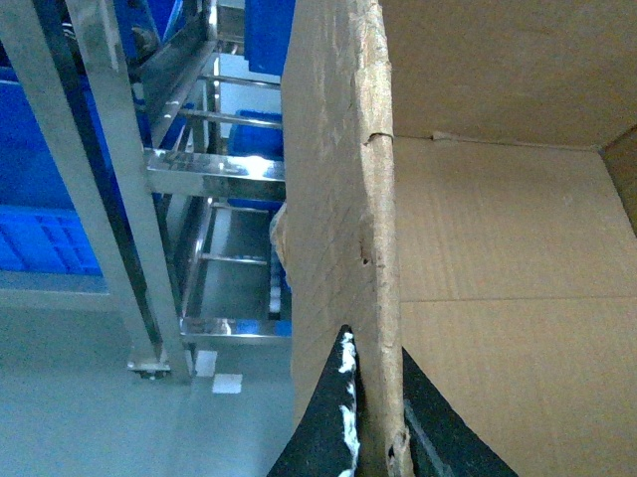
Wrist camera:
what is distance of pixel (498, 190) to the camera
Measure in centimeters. 34.1 cm from the camera.
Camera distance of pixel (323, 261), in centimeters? I'd say 12.5 cm.
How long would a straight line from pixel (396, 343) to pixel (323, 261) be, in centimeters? Estimated: 5.4 cm.
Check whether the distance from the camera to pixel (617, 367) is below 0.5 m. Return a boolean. true
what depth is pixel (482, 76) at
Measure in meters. Pixel (482, 76) sits about 0.279 m away.
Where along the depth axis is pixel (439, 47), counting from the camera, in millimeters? The depth is 252 mm.
